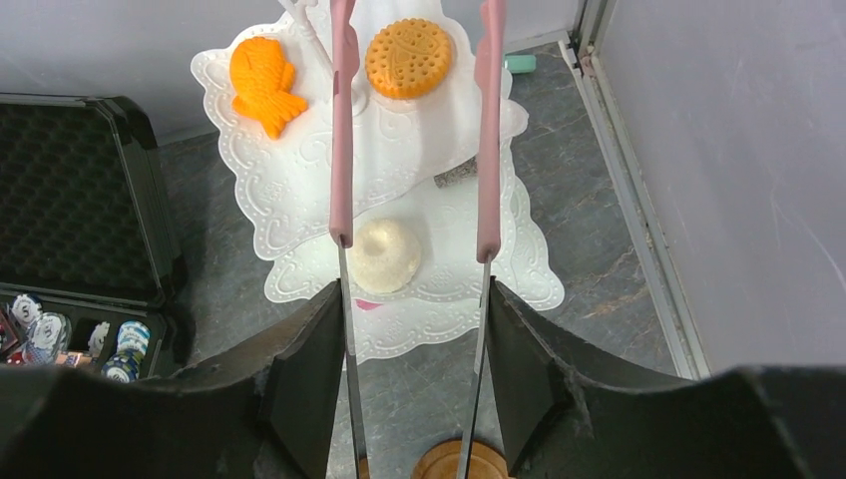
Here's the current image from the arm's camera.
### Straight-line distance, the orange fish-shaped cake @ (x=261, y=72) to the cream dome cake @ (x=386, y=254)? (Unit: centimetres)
14.3 centimetres

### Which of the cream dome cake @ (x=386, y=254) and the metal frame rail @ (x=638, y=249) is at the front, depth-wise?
the cream dome cake

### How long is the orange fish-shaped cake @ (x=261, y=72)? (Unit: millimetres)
60 millimetres

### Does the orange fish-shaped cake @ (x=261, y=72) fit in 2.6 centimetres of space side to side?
no

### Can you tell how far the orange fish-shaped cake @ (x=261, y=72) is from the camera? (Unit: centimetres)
24.2 centimetres

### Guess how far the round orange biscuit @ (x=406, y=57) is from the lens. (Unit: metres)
0.230 metres

